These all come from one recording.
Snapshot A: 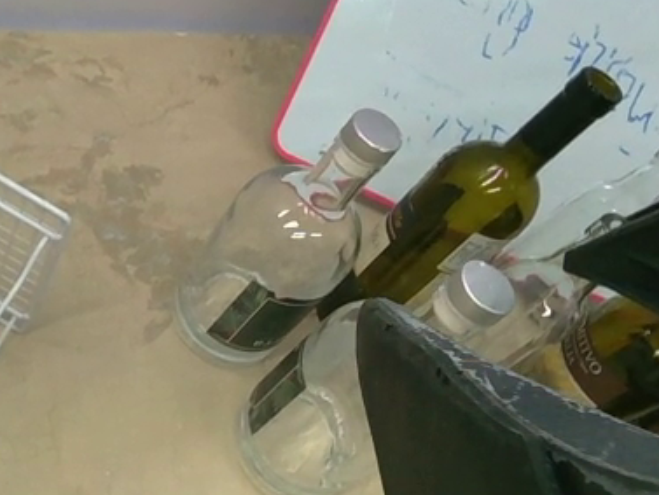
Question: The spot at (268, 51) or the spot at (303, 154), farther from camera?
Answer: spot at (268, 51)

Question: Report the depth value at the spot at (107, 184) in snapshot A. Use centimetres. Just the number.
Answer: 62.2

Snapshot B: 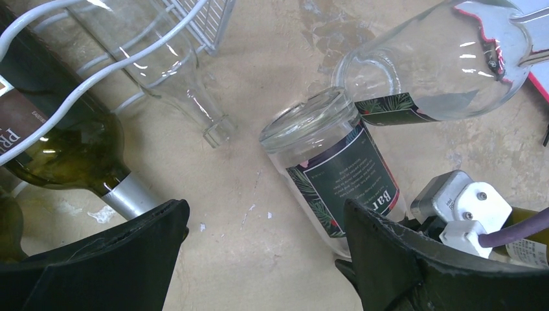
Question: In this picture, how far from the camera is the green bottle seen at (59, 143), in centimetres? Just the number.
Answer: 18.2

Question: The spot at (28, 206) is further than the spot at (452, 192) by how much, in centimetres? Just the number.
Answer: 4.6

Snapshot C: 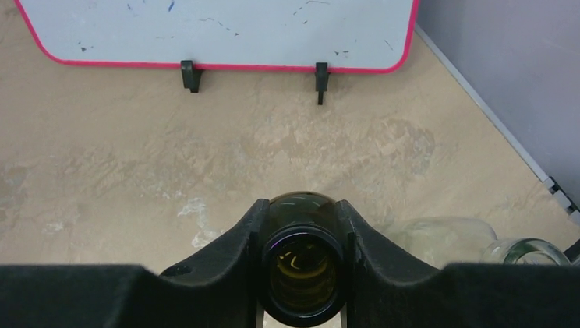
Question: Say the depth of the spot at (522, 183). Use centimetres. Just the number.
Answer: 37.6

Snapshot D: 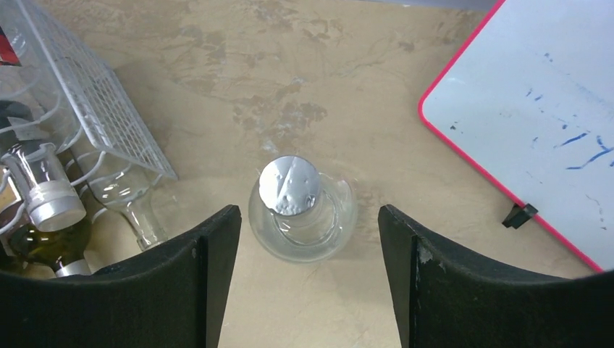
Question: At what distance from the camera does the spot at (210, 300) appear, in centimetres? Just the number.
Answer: 10.7

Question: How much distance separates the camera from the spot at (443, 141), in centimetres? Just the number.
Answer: 40.6

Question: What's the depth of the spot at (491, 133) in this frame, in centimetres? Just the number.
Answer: 35.1

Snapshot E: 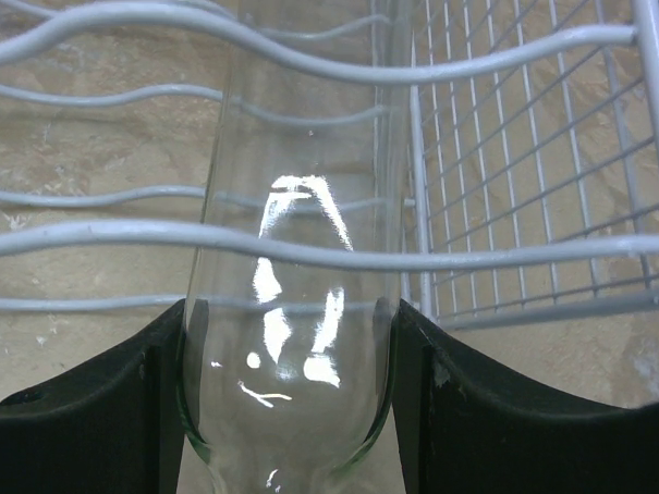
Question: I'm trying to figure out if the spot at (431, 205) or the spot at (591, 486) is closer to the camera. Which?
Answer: spot at (591, 486)

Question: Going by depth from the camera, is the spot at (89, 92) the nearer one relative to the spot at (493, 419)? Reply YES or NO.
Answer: NO

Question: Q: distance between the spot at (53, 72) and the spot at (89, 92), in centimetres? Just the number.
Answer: 1.7

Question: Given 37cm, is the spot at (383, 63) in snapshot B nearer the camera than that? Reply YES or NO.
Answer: YES

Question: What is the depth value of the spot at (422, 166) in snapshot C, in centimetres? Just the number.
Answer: 38.7

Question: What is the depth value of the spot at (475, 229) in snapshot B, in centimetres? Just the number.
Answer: 17.3

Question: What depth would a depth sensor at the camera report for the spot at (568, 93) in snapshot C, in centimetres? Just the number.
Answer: 33.0

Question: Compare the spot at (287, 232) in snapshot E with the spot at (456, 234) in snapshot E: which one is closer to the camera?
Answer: spot at (287, 232) in snapshot E

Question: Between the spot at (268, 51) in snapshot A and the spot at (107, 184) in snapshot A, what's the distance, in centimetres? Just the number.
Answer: 30.1

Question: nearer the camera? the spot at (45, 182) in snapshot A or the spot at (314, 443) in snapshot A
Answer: spot at (314, 443) in snapshot A

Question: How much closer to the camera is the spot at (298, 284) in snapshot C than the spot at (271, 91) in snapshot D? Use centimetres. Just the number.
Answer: 32.0

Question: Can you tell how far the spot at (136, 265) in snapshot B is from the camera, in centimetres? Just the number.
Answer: 9.6

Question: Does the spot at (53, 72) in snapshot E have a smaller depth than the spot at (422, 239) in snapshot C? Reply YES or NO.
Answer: YES

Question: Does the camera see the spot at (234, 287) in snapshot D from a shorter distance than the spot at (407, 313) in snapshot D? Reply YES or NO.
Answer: NO

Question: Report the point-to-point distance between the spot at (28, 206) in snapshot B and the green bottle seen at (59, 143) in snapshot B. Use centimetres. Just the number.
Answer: 9.6

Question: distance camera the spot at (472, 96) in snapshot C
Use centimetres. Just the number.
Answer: 40.7

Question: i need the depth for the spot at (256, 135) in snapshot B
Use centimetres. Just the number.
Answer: 29.4

